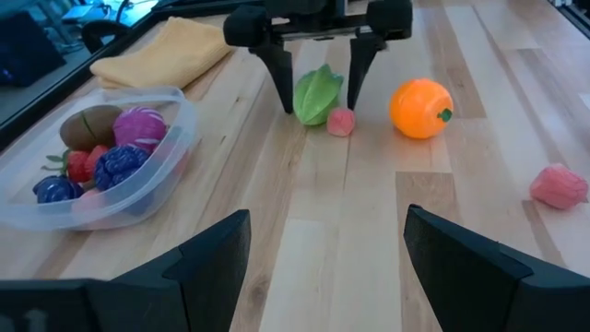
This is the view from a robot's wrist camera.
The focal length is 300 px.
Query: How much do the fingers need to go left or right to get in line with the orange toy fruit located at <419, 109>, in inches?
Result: Right 3.9 inches.
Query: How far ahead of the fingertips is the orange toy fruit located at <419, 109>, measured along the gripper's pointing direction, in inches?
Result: ~6.7 inches.
